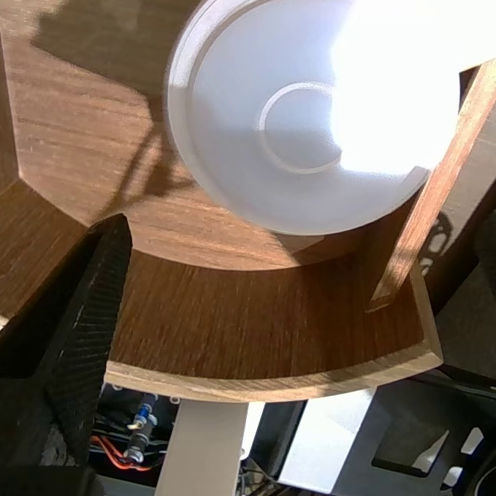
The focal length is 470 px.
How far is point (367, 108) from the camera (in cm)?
12.0
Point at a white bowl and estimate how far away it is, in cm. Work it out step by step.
Pixel: (313, 78)
Endpoints: (165, 102), (458, 102)
Size in pixels = 458 − 165 = 293 px
Actual size ≈ 7.8 cm
Distance = focal length × actual size ÷ size in pixels = 470 × 7.8 ÷ 293 = 12.5 cm
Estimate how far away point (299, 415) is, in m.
0.41
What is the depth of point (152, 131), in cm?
30.8
